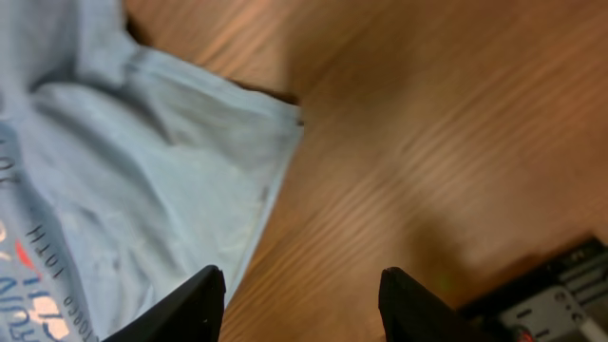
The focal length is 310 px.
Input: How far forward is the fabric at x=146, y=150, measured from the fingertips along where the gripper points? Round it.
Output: About 0.17 metres
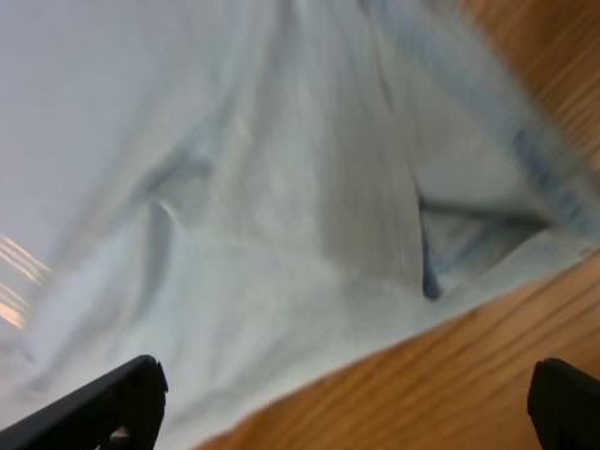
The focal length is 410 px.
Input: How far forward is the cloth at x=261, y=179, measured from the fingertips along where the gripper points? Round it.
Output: About 0.10 metres
